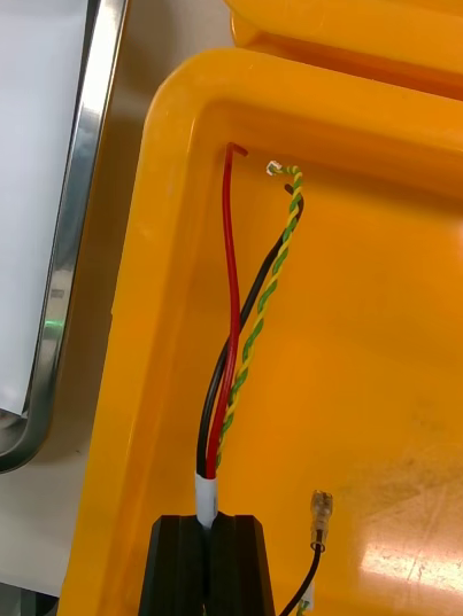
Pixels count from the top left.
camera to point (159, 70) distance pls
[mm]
204 millimeters
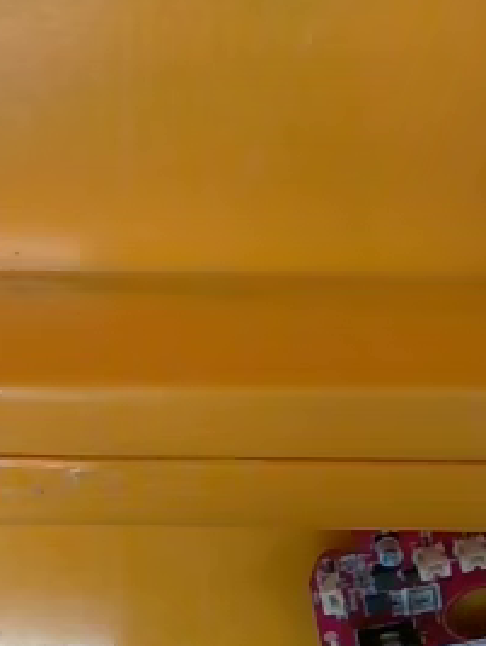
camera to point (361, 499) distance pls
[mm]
193 millimeters
